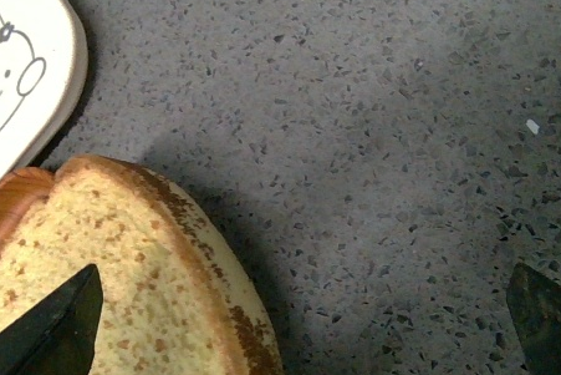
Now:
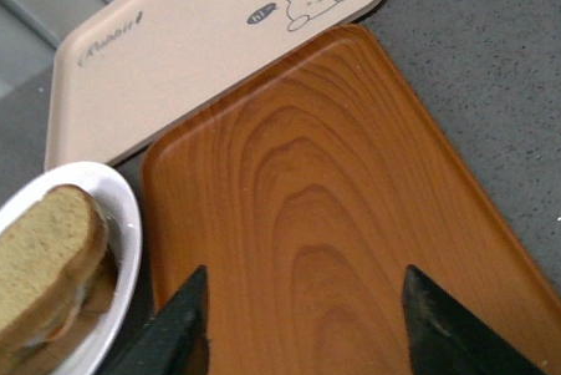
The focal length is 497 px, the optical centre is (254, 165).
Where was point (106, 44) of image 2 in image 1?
out of view
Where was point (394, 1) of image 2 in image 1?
[106, 86]
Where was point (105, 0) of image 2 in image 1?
out of view
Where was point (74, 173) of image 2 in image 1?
out of view
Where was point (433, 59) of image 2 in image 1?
hidden
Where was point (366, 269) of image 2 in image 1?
out of view
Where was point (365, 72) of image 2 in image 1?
hidden
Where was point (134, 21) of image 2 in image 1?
out of view
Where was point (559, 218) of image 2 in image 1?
out of view
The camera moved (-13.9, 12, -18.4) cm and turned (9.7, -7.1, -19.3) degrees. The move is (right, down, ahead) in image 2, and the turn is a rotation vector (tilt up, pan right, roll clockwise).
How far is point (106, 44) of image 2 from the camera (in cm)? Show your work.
Match in image 1: out of view, so can't triangulate
Depth by eye: about 60.0 cm
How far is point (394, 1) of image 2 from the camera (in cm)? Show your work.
Match in image 1: (106, 86)
Lens distortion: small
With the camera's turn undone = (106, 86) rotated by (-9.7, 7.1, 19.3) degrees = (191, 138)
Disparity in x = 191 - 394 = -203 px
Pixels from centre = 191 - 254 = -63 px
Depth = (focal length * move right - pixels from centre * move ahead) / disparity = (497 * (-13.9) - (-63) * (-18.4)) / (-203) = (-6908.3 - 1159.2) / (-203) = -8067.5 / (-203) = 39.7 cm
